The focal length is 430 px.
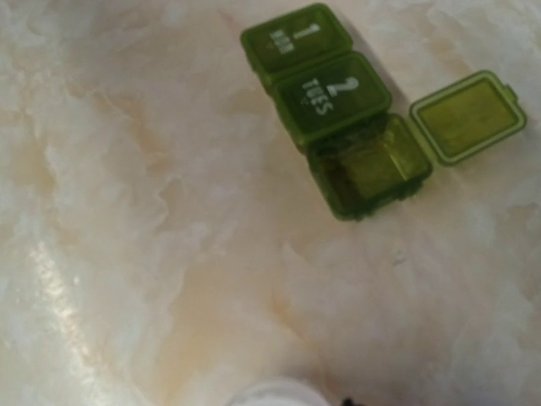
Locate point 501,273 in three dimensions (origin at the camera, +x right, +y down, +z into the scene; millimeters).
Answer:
(91, 27, 153)

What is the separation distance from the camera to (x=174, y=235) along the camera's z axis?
0.17m

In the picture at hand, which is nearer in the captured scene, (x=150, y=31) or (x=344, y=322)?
(x=344, y=322)

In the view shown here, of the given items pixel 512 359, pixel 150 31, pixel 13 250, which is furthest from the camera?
pixel 150 31

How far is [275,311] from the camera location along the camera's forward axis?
15.7 cm

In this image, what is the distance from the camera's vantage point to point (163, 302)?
0.16m

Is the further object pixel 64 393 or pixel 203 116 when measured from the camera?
pixel 203 116

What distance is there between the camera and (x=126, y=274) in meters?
0.17

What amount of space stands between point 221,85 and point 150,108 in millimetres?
34

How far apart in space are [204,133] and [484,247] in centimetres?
12.4

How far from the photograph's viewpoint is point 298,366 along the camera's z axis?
15.0 centimetres

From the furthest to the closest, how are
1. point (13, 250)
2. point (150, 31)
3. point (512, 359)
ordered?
point (150, 31), point (13, 250), point (512, 359)

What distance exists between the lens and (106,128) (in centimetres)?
18.8

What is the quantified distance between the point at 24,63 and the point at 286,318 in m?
0.19

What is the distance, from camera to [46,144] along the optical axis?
18.8cm

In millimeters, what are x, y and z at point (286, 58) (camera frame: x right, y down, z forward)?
(8, -56, 162)

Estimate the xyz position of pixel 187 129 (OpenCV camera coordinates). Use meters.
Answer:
(-0.034, -0.032, 0.184)

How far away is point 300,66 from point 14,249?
0.14 m

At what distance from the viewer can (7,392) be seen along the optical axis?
0.504 ft

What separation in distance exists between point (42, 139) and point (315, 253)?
13.6 cm

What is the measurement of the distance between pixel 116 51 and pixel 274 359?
16.2 centimetres

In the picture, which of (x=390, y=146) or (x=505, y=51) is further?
(x=505, y=51)

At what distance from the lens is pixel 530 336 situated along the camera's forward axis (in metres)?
0.14
